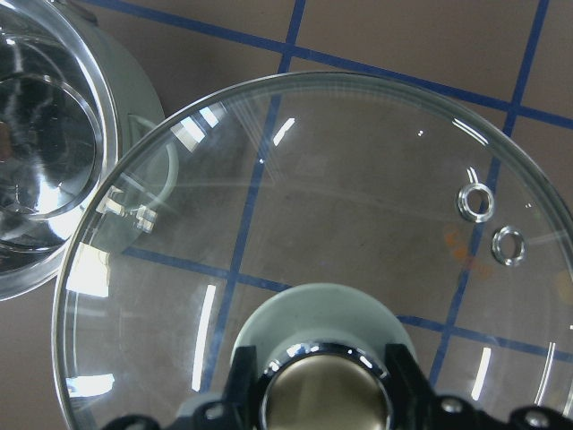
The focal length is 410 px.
does the surface at column 397, row 76 exceed 0.2 m in distance from the camera

yes

What depth does the camera see the surface at column 156, row 62 at? Tell me briefly.

0.409 m.

If I'm looking through this camera, how far away is the surface at column 129, row 35? Tell me briefly.

Depth: 0.406 m.

Range to the surface at column 230, row 70? Answer in a sentence.

I'd say 0.411 m.

Let me know the depth of the surface at column 201, row 39. Tell me briefly.

Estimated at 0.407 m.

